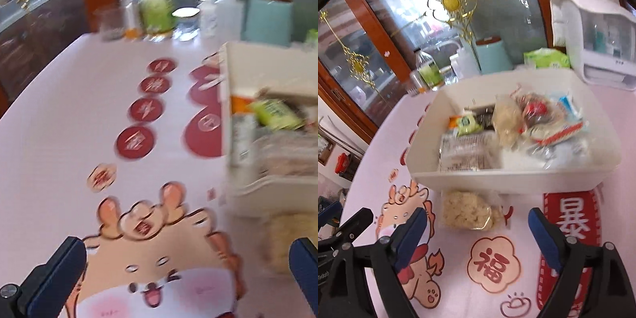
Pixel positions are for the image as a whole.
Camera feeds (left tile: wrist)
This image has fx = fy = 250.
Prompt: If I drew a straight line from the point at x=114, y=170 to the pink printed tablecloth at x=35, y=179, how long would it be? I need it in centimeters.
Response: 11.9 cm.

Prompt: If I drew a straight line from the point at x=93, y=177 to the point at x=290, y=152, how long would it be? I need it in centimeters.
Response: 23.4 cm.

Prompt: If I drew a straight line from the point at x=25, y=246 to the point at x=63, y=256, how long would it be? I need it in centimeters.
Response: 21.0 cm.

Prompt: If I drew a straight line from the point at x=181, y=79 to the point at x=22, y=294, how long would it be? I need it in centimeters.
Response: 41.0 cm.

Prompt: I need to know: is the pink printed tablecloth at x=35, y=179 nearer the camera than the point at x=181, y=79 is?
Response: Yep.

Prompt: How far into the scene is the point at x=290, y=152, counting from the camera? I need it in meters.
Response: 0.228 m.

